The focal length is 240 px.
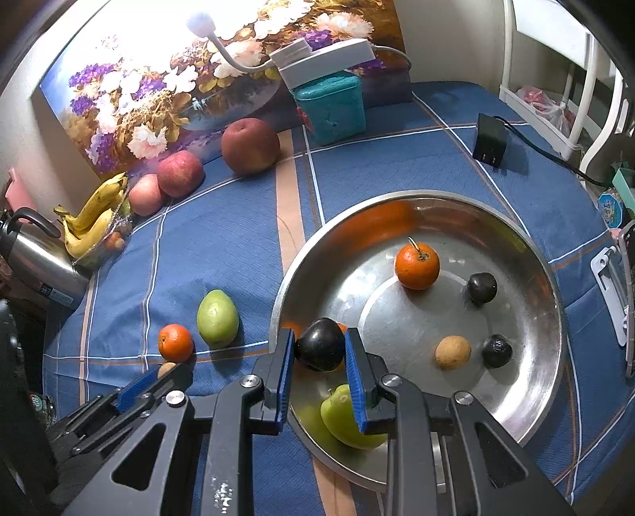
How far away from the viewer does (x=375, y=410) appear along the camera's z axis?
0.221 feet

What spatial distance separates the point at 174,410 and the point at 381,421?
6.5 cm

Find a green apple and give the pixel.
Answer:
(349, 421)

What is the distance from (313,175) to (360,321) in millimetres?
172

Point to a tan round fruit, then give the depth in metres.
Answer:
[453,352], 0.141 metres

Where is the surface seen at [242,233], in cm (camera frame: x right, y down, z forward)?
(-8.0, -4.2, 25.3)

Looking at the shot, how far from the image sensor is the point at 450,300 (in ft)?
0.58

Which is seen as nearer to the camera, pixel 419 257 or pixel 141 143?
pixel 419 257

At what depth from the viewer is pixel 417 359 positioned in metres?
0.17

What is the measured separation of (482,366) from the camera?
14.7cm

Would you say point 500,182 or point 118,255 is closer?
point 500,182

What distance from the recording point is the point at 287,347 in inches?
4.04

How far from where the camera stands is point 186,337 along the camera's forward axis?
20.5 cm

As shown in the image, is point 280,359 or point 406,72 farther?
point 406,72

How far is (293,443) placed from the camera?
0.522 ft

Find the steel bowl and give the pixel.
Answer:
(528, 254)

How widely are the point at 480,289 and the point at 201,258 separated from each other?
0.918 feet

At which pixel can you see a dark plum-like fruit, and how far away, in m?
(320, 349), 0.110 m

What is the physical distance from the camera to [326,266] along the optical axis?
0.653 ft

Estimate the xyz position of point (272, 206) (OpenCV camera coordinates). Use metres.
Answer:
(-0.048, -0.073, 0.258)

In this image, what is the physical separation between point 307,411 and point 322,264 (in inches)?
4.49
